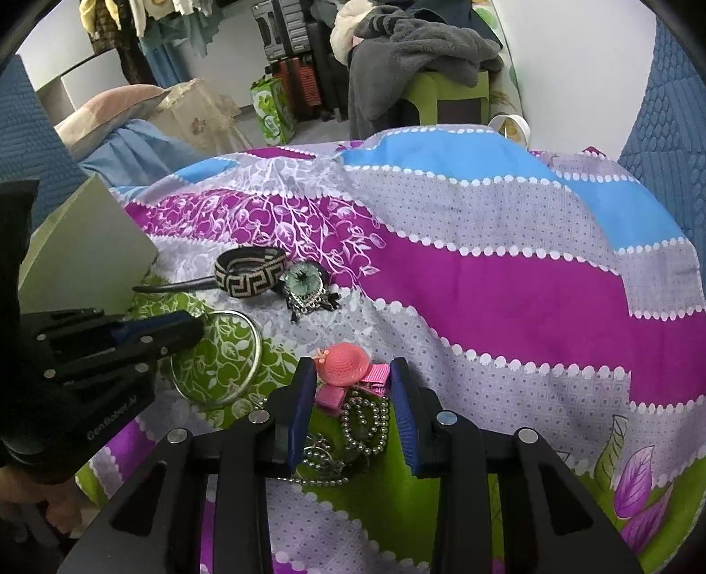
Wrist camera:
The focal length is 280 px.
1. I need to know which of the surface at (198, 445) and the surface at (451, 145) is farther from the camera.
the surface at (451, 145)
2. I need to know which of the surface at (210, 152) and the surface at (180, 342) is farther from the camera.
the surface at (210, 152)
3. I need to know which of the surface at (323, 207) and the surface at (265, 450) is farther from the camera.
the surface at (323, 207)
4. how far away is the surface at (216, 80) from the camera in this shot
about 62.9 inches
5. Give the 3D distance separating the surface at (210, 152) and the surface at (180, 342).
about 28.4 inches
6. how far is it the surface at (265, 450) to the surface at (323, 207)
about 6.3 inches
